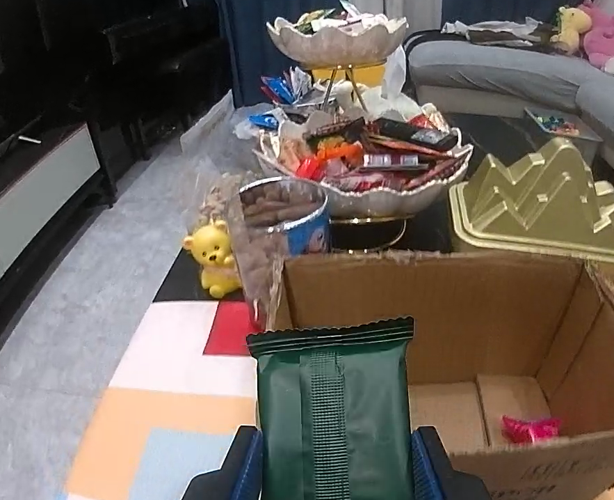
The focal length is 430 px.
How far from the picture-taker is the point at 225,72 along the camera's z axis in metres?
2.502

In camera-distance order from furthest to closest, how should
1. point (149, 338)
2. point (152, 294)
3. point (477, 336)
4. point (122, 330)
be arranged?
point (152, 294)
point (122, 330)
point (149, 338)
point (477, 336)

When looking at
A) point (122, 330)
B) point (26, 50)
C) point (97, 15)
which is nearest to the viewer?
point (122, 330)

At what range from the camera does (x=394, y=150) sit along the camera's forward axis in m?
0.505

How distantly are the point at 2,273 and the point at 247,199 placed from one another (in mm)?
1097

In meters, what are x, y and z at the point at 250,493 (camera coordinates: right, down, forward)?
(-0.015, 0.059, 0.093)

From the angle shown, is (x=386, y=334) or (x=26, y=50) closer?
(x=386, y=334)

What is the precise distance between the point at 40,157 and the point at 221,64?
1401 millimetres

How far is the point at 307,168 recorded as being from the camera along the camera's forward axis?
1.680 ft

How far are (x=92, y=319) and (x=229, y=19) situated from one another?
2.013 meters

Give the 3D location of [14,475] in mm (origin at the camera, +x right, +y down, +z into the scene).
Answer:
(-706, 481, 726)

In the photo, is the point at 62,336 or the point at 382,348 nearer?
the point at 382,348

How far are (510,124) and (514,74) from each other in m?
0.893

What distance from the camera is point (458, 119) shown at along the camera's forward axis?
0.966 meters

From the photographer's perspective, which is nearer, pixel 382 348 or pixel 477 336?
pixel 382 348

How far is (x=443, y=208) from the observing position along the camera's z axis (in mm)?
629

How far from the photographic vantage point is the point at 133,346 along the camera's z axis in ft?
1.501

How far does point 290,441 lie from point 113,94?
1.924 metres

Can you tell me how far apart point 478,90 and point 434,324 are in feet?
5.607

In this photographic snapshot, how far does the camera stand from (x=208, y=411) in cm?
37.7

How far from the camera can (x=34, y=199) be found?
1.229 meters

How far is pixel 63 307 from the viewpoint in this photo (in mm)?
1205

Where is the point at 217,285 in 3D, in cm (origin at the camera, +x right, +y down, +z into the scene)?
(-10.8, 4.1, 50.6)
